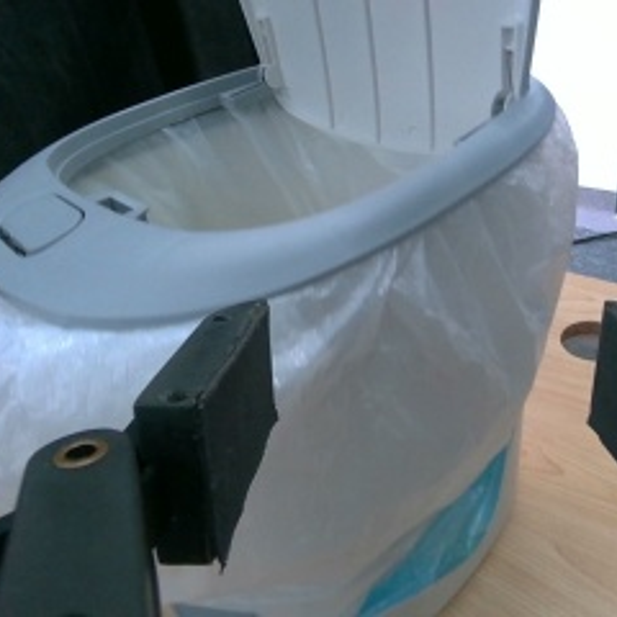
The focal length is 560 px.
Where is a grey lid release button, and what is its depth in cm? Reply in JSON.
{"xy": [47, 217], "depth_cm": 17.1}
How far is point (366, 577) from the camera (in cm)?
21.8
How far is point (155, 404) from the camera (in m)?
0.066
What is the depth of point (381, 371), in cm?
15.1
